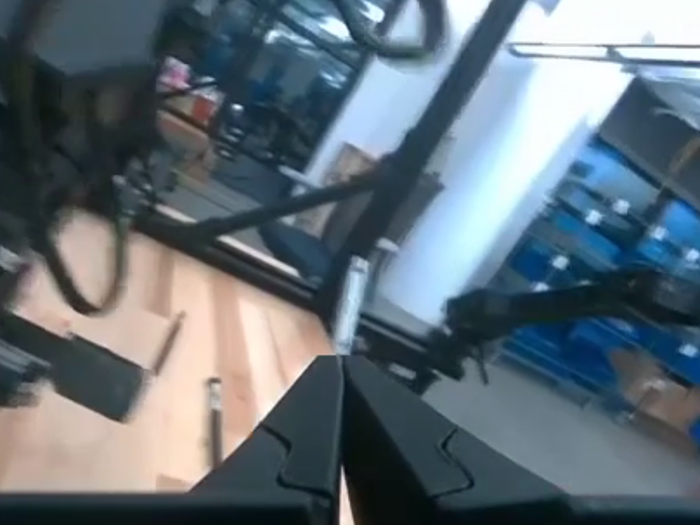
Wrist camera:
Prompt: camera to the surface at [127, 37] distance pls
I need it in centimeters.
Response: Depth: 17cm.

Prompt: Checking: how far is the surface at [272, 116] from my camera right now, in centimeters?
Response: 219cm, roughly.

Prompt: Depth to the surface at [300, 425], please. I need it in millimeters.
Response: 73mm or so.

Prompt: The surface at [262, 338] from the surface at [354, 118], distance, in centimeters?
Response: About 441cm.

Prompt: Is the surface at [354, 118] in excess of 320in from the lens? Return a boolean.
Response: false

